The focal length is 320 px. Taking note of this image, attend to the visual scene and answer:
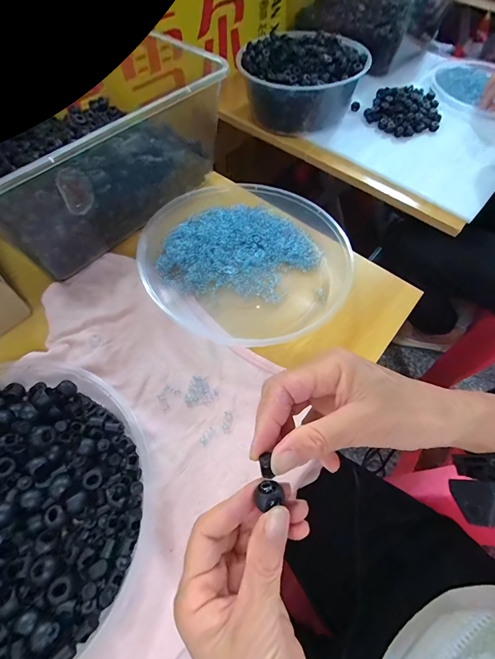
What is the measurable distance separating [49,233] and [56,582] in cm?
29.4

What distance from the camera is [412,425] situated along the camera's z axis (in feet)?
0.63

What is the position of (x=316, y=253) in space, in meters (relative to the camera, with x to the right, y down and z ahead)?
(0.086, -0.095, 0.398)

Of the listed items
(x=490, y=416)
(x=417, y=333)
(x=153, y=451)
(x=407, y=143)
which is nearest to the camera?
(x=490, y=416)

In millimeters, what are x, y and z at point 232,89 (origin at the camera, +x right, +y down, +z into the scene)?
(-34, -538, 720)

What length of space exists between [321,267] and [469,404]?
9.14 inches

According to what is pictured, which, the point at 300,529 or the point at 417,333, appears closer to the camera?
the point at 300,529

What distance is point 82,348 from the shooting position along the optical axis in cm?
32.7

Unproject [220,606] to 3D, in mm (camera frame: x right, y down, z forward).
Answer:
(-15, 153, 177)

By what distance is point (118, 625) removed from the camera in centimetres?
22.4

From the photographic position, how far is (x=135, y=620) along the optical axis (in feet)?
0.75

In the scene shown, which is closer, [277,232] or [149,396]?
[149,396]

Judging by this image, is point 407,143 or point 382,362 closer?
point 407,143

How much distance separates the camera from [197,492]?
27.4 centimetres

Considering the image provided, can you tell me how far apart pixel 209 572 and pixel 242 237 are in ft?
1.07

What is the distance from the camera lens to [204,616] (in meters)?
0.17

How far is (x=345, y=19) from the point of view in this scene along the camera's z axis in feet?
2.24

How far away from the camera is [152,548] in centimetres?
24.9

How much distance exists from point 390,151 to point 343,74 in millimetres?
162

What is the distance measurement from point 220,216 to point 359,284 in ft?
0.63

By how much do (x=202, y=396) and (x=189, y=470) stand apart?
0.07 meters

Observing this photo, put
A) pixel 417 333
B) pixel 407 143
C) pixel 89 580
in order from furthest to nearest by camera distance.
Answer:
pixel 417 333 → pixel 407 143 → pixel 89 580

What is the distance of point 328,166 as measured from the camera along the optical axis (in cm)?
58.4
